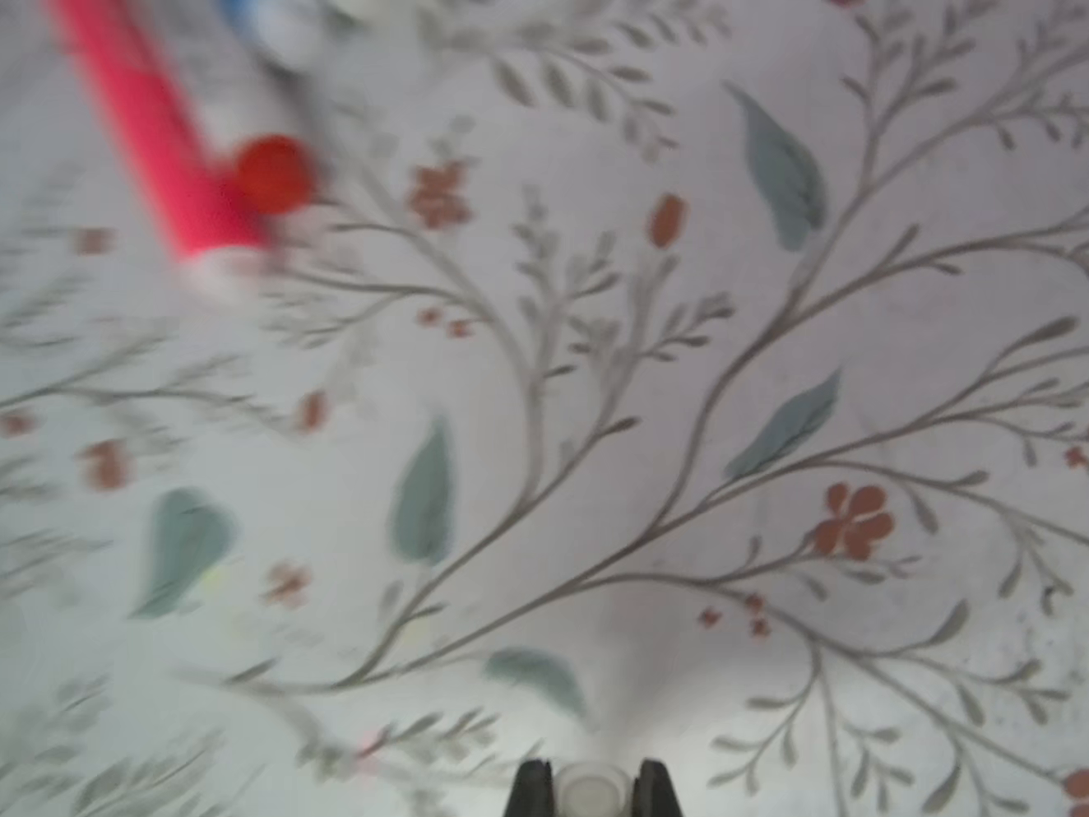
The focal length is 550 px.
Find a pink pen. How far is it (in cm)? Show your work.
Position in the image: (202, 214)
Edges: (127, 161), (191, 129)
Span in pixels = √((191 − 127)² + (161 − 129)²) = 72 px
Physical span ≈ 1.4 cm
Depth = focal length × physical span / span in pixels = 550 × 1.4 / 72 = 10.7 cm
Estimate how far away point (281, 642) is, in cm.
12.8
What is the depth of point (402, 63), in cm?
11.3
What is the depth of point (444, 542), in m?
0.122
